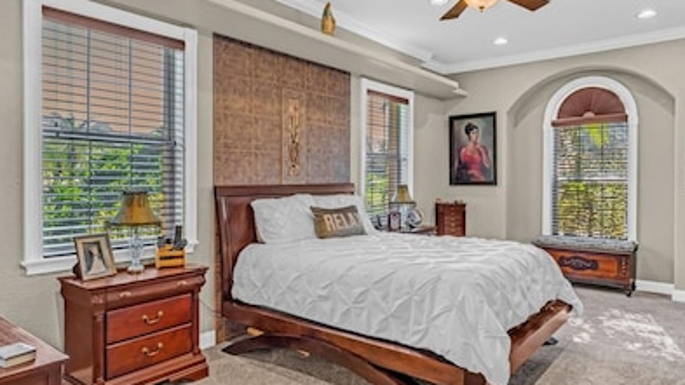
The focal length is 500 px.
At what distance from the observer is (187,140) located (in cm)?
372

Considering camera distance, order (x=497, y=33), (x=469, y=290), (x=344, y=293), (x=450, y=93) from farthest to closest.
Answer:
(x=450, y=93) > (x=497, y=33) > (x=344, y=293) > (x=469, y=290)

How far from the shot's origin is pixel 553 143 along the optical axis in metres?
6.27

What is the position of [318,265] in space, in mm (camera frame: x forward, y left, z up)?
(3285, 152, -476)

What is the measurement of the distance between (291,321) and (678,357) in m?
2.77

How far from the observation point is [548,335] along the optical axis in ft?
10.3

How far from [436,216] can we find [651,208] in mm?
2536

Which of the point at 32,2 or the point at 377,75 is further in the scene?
the point at 377,75

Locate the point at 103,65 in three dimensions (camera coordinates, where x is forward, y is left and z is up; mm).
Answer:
(3319, 1560, 841)

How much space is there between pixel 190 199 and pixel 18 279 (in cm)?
117

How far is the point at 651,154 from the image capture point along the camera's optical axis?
554 cm

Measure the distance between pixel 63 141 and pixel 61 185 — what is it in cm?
27

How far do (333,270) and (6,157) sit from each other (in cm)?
198

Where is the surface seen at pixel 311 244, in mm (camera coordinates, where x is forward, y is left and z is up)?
(3832, 231, -396)

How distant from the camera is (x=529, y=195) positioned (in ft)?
21.3

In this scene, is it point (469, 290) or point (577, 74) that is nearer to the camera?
point (469, 290)

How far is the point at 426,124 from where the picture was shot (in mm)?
6458

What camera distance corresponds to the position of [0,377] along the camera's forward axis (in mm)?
1555

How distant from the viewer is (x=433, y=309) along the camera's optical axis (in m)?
2.68

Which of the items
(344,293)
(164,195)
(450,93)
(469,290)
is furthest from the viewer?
(450,93)

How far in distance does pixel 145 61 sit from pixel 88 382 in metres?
2.09

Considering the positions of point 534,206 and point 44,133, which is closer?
point 44,133

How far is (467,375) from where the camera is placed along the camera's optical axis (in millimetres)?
2516
